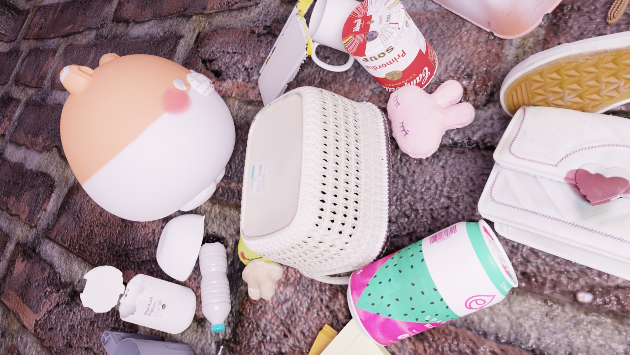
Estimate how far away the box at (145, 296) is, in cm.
71.2
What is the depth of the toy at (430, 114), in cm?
58.1
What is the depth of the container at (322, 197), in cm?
59.5
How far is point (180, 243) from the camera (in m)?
0.73
